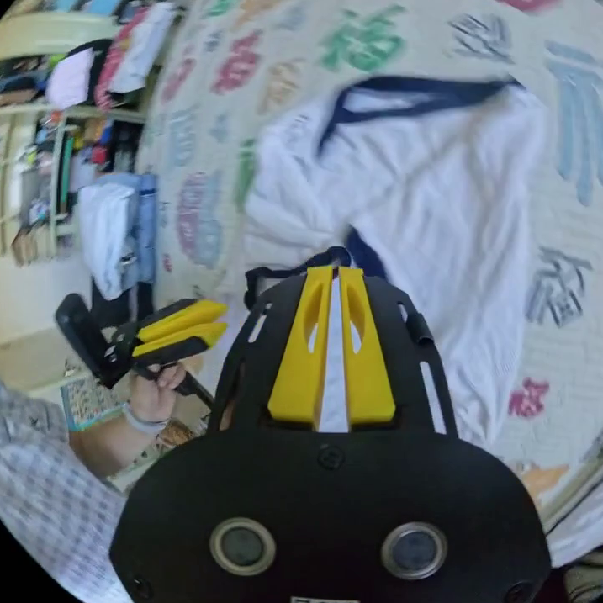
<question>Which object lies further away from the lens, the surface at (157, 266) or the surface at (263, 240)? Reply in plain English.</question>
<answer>Between the surface at (157, 266) and the surface at (263, 240), the object deeper in the scene is the surface at (157, 266).</answer>
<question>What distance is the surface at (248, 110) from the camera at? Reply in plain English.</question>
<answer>The scene depth at the surface at (248, 110) is 25.2 centimeters.</answer>
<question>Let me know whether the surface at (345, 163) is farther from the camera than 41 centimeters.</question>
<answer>Nope.</answer>
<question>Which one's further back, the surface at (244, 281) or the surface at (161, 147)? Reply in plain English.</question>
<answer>Of the surface at (244, 281) and the surface at (161, 147), the more remote from the camera is the surface at (161, 147).</answer>
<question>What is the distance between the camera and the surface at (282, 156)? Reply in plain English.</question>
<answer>The surface at (282, 156) lies at roughly 23.1 centimeters from the camera.</answer>
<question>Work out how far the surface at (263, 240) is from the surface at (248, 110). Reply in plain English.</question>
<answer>Straight-line distance, the surface at (263, 240) to the surface at (248, 110): 18.4 centimeters.</answer>
